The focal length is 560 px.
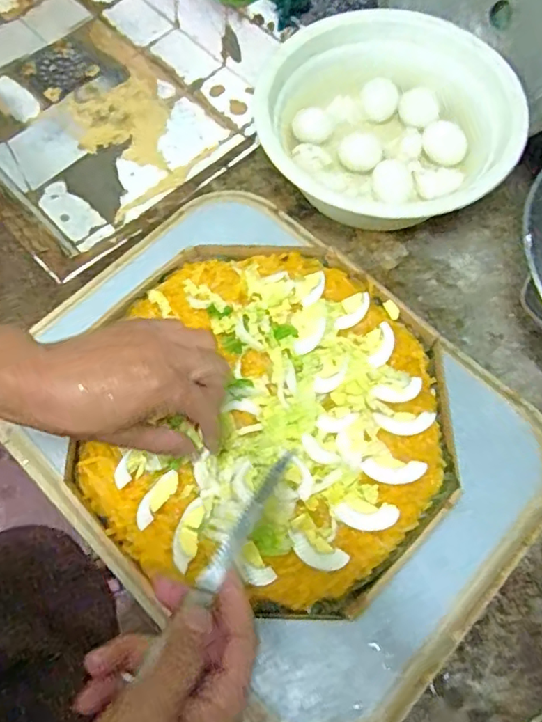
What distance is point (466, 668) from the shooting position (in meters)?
0.437

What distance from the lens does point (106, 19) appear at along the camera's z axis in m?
0.838

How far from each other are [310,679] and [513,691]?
158 mm

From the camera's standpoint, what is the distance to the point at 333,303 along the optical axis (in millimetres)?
489

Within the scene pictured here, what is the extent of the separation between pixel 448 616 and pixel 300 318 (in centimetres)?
26.1

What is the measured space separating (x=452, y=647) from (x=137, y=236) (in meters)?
0.469

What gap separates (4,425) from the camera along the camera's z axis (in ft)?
1.575

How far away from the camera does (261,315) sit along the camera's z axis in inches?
18.82

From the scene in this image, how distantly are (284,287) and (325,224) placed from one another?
5.52 inches

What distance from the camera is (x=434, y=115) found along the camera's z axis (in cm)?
58.4

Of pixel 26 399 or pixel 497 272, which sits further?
pixel 497 272

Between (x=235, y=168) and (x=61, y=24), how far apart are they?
471 mm

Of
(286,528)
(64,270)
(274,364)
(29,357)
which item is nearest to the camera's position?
(29,357)

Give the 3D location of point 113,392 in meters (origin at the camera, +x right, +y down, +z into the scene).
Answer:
(-0.097, 0.019, 0.340)

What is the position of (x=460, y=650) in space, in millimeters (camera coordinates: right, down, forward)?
(147, 225, 442)

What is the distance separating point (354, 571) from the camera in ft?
1.377

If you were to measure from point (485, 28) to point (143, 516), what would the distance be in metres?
0.572

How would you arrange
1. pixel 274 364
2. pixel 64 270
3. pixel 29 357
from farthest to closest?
pixel 64 270, pixel 274 364, pixel 29 357

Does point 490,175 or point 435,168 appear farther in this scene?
point 435,168

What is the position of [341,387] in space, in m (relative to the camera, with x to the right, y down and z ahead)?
(0.058, 0.021, 0.457)

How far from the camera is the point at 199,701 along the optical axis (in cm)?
28.7

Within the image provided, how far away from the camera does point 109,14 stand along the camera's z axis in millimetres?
838
